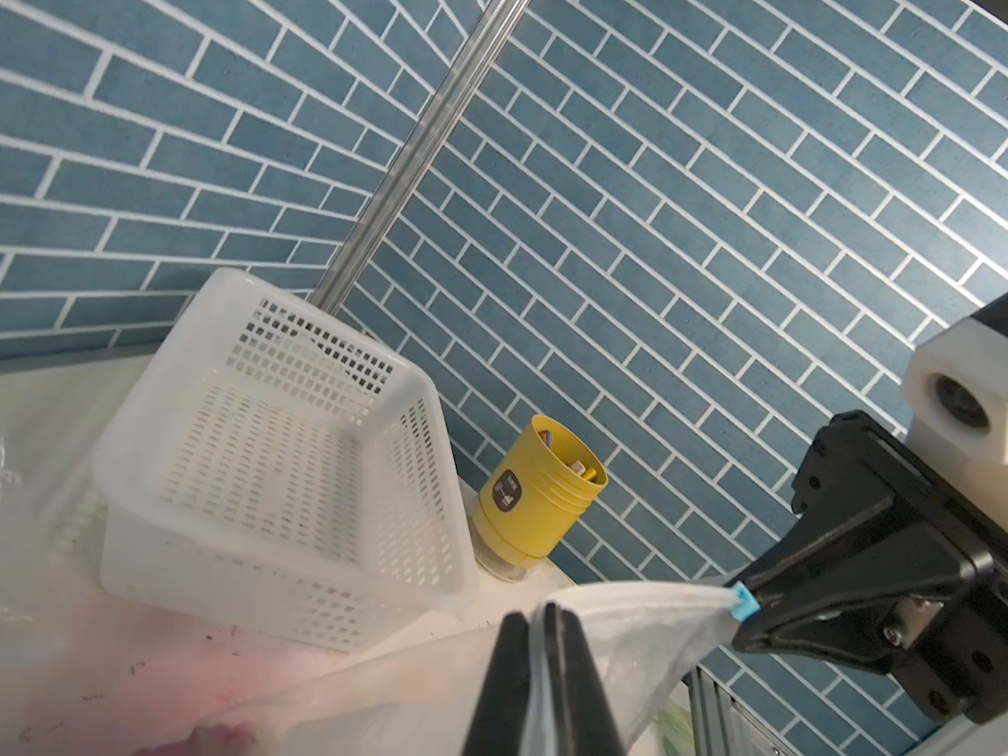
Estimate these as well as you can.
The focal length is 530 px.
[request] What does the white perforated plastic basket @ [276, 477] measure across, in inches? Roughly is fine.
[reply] 10 in
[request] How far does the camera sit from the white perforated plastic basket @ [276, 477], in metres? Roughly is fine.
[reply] 0.50 m
